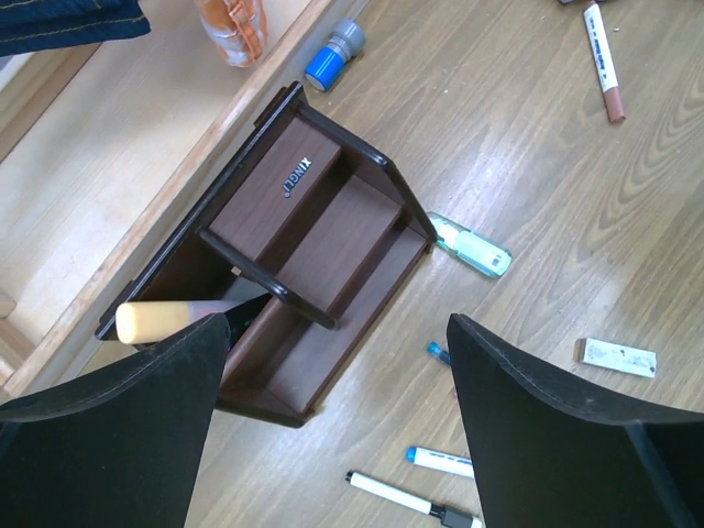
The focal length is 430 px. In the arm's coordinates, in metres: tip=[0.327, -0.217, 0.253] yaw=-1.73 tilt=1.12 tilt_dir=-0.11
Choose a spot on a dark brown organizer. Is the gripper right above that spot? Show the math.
Dark brown organizer: at (311, 211)
Spot straight below the gripper: (381, 354)
Error right in the image ≈ -0.038 m
Error up in the image ≈ 0.091 m
Image right, in the arm's axes = (cos(yaw), sin(yaw)) = (cos(-1.73), sin(-1.73)) = (-0.159, -0.987)
Image up, in the arm's axes = (-sin(yaw), cos(yaw)) = (0.987, -0.159)
Move = error right × image right + error up × image up = -0.038 × (-0.159, -0.987) + 0.091 × (0.987, -0.159) = (0.096, 0.023) m
New position = tip + move = (0.327, -0.217) + (0.096, 0.023) = (0.423, -0.194) m
Distance to move = √(0.096² + 0.023²) = 0.099 m
Lined up (within 0.02 m)? 0.099 ≥ 0.02, so no
